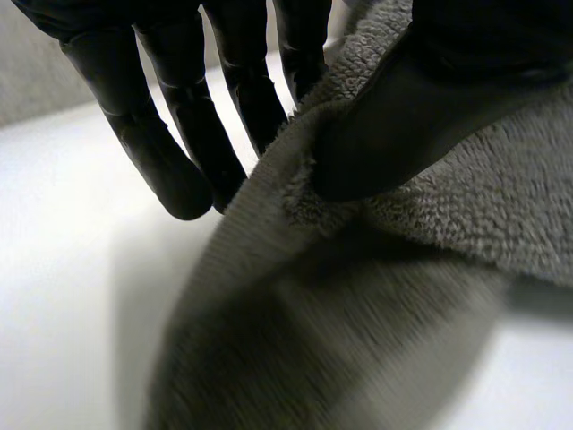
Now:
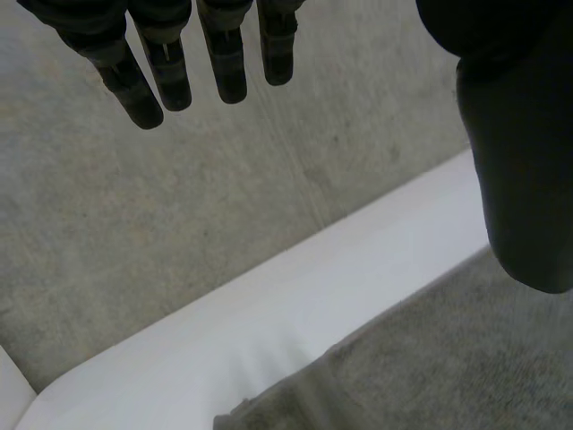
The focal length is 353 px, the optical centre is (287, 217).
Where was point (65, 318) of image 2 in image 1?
out of view
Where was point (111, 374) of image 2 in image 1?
out of view
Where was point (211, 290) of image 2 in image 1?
[59, 112]
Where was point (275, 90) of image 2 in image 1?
out of view
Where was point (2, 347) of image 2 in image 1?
out of view
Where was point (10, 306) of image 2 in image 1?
out of view
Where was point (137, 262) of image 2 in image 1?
out of view
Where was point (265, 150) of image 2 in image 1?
out of view
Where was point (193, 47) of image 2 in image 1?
out of view
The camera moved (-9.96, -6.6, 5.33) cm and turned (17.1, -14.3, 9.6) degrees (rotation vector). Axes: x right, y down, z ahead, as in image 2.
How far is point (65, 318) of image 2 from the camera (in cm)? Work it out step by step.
Same point in image 1: out of view, so can't triangulate
Depth by eye ~ 57.9 cm
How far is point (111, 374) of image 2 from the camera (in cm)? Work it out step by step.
Same point in image 1: out of view, so can't triangulate
Depth by eye ~ 49.1 cm
